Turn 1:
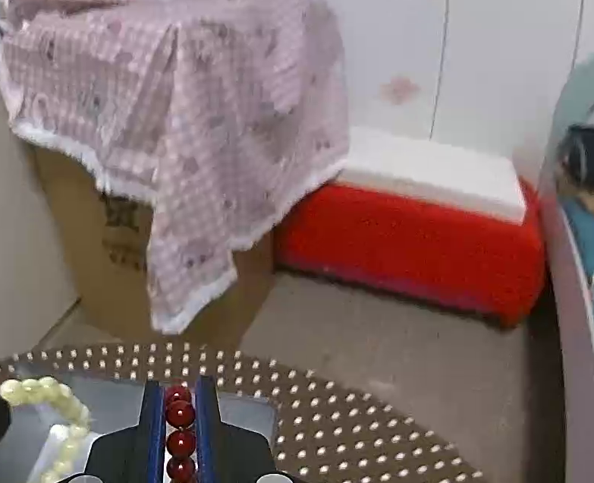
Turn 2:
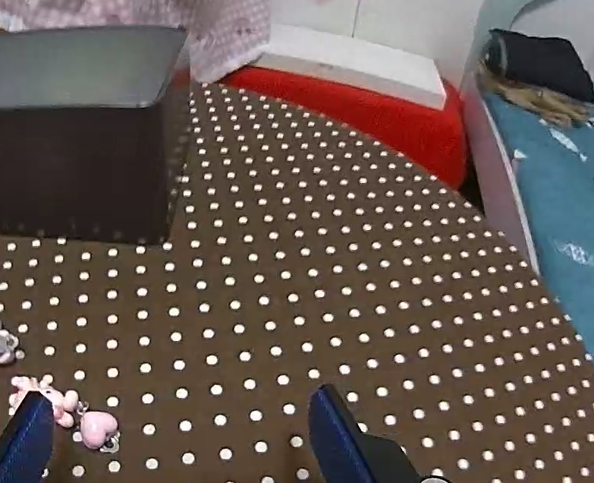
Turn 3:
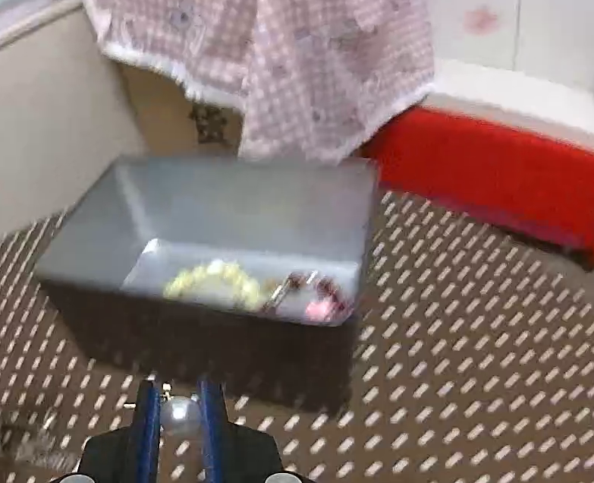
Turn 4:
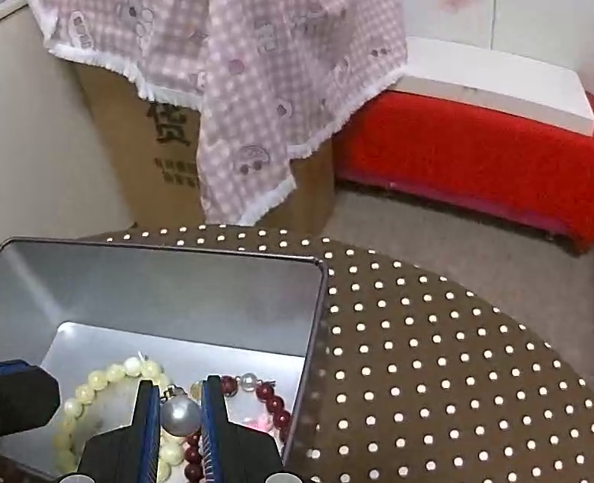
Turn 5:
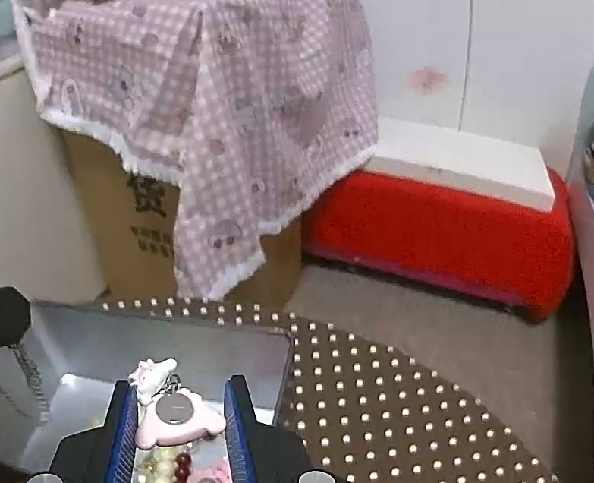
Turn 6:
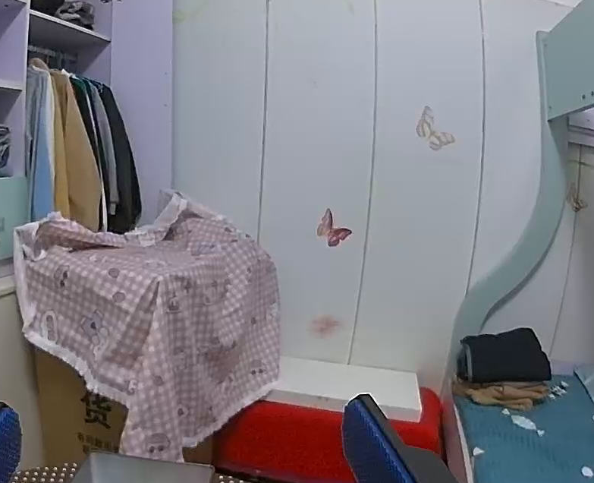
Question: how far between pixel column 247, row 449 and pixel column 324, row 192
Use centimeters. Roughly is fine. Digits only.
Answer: 94

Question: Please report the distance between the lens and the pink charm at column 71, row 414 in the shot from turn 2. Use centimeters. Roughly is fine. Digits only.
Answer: 13

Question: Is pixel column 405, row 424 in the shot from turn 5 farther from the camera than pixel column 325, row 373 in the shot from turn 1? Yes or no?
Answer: No.

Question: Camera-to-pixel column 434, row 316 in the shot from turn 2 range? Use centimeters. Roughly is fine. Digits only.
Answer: 20

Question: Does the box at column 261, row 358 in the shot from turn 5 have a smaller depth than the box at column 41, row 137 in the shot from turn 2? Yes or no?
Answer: No.

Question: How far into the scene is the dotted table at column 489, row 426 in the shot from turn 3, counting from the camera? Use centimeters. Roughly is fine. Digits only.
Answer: 19

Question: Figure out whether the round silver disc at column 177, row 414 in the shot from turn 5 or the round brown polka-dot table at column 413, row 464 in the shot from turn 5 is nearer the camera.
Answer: round silver disc

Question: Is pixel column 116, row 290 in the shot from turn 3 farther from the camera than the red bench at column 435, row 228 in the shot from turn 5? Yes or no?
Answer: No.

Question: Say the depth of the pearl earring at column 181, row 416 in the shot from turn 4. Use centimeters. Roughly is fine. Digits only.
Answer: 11

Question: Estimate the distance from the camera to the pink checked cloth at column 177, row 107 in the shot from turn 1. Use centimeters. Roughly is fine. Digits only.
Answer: 71

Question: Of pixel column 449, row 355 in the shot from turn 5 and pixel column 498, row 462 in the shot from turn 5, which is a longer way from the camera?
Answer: pixel column 449, row 355 in the shot from turn 5

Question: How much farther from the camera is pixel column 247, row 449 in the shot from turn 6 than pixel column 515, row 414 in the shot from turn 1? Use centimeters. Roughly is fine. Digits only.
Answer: 40

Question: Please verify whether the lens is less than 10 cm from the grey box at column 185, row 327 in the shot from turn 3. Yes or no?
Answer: No.

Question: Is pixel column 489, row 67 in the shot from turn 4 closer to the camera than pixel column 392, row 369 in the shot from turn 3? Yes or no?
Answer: No.

